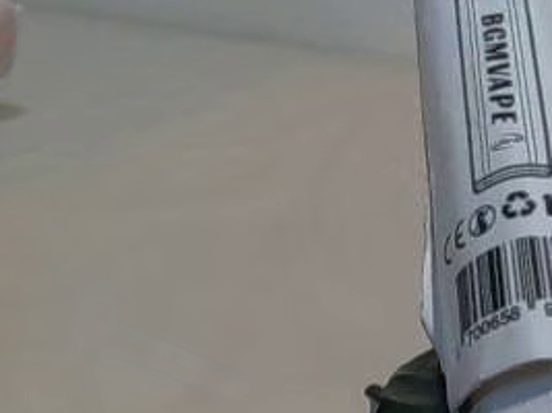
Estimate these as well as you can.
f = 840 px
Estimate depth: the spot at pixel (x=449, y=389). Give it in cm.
The depth is 8.0 centimeters.
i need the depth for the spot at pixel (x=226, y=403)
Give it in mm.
361 millimeters, roughly.
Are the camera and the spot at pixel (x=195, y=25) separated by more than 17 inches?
Yes
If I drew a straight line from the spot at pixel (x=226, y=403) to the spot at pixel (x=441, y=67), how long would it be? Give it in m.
My estimate is 0.273 meters.
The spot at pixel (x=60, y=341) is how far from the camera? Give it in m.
0.401 meters from the camera.
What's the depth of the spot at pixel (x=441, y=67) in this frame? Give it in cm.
Somewhere near 11.2 centimeters.
